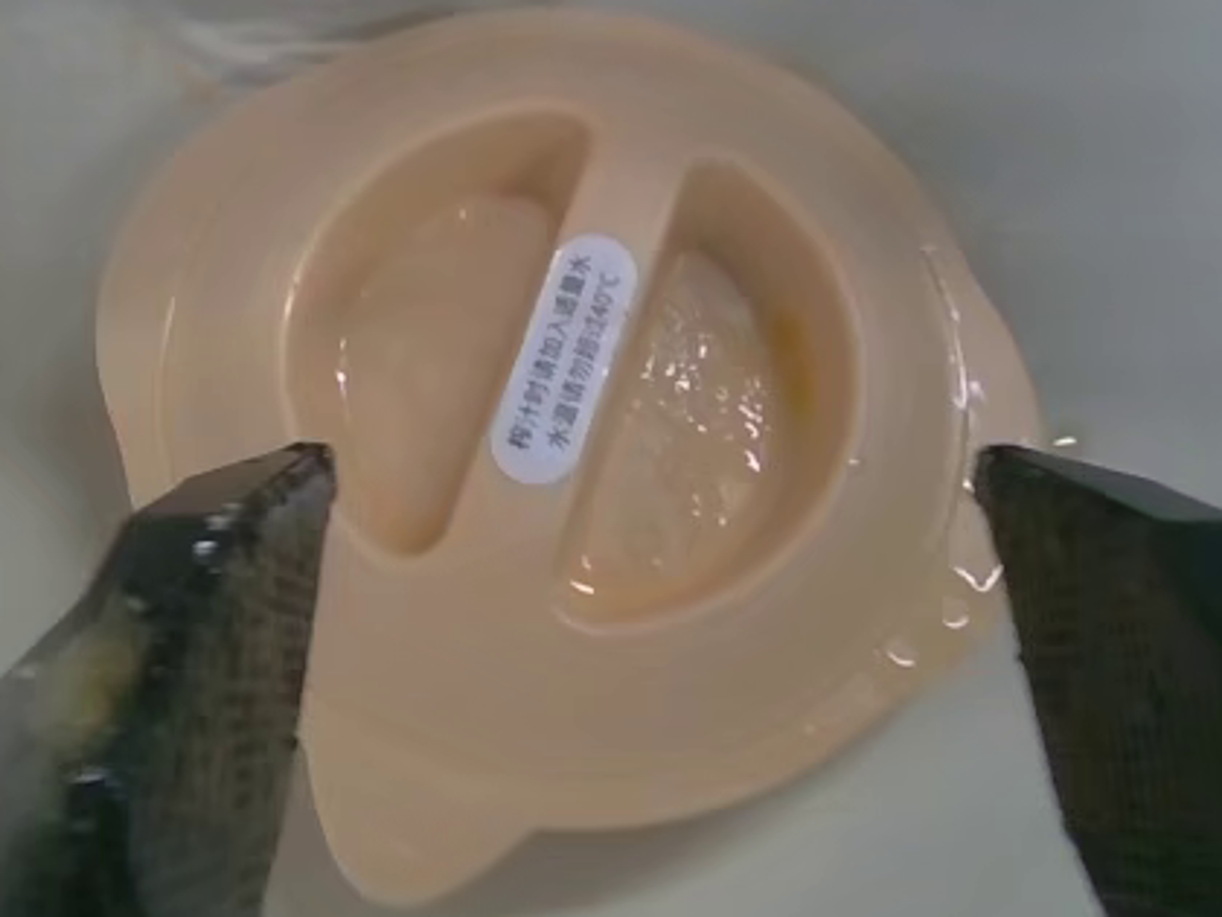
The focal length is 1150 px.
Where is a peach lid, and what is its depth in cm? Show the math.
Location: (653, 362)
Opposite edges: (367, 48), (776, 784)
Apparent span = √((776 - 367)² + (784 - 48)²) = 842 px
True span ≈ 12.7 cm
Depth = focal length · true span / apparent span = 1150 · 12.7 / 842 = 17.3 cm
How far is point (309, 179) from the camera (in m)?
0.17
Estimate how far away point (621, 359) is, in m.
0.16
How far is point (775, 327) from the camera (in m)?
0.18
